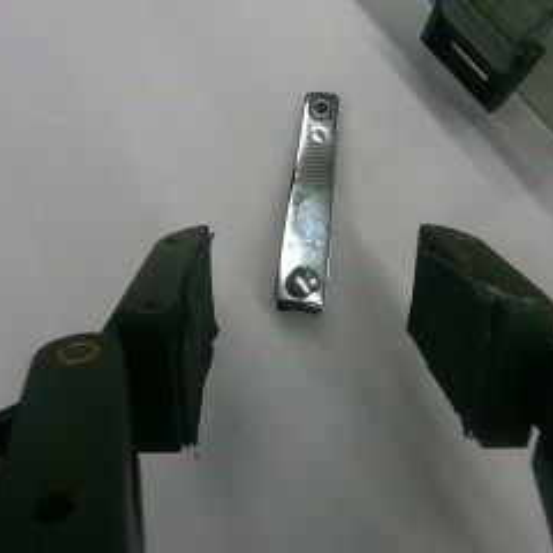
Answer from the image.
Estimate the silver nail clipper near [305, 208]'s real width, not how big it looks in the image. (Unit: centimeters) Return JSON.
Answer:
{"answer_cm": 1.0}
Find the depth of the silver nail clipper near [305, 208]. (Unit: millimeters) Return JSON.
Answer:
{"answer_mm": 122}
